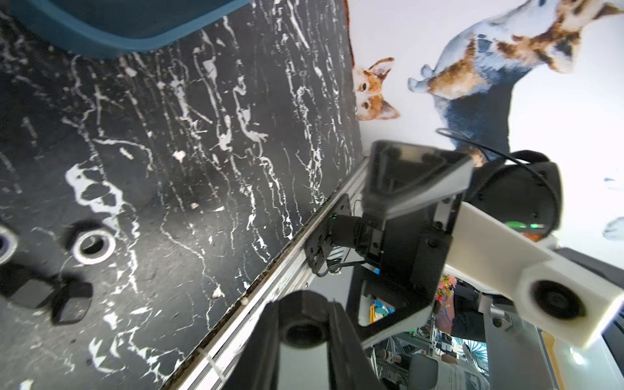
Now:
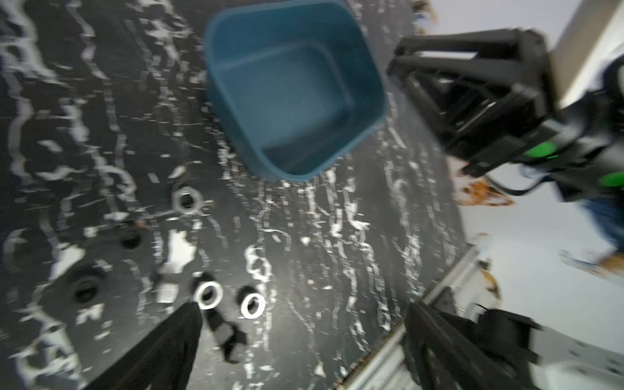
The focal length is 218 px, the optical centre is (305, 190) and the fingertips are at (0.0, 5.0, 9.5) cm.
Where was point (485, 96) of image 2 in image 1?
out of view
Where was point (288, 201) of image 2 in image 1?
[137, 99]
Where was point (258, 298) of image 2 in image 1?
[102, 236]
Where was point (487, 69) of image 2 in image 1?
out of view
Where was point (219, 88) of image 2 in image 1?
out of view
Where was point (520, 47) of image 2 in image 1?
out of view
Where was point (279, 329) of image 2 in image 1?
[152, 265]
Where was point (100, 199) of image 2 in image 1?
out of view
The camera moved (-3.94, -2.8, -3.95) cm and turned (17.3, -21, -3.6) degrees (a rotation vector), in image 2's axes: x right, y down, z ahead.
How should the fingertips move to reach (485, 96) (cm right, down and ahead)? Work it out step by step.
Same point in image 1: out of view, so can't triangulate
Depth ~ 17.3 cm
Right of the camera ~ 14.4 cm
Down from the camera ~ -7.0 cm
From the fingertips = (right, down, depth) - fingertips = (14.4, -7.0, 17.3) - (0.0, 5.0, 9.5) = (14.4, -12.0, 7.8) cm
Between the fingers? no
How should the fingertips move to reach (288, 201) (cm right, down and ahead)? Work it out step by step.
Same point in image 1: (137, 99)
Lens distortion: small
Without the rotation = (137, 99) rotated by (-17.3, 21, 3.6) degrees = (250, 173)
Parallax in x = 250 - 288 = -38 px
Pixels from centre = 250 - 305 = -55 px
Depth = (focal length * move right - pixels from centre * move ahead) / parallax = (218 * (-3.94) - (-55) * (-3.95)) / (-38) = (-858.92 - 217.25) / (-38) = -1076.17 / (-38) = 28.3 cm
Right of the camera = (x - centre x) * depth / focal length = (288 - 305) * 28.3 / 218 = -2.2 cm
Down from the camera = (y - centre y) * depth / focal length = (201 - 190) * 28.3 / 218 = 1.4 cm
From the fingertips = (right, down, depth) - fingertips = (-2.2, 1.4, 28.3) - (0.0, 5.0, 9.5) = (-2.2, -3.6, 18.8) cm
Between the fingers? no
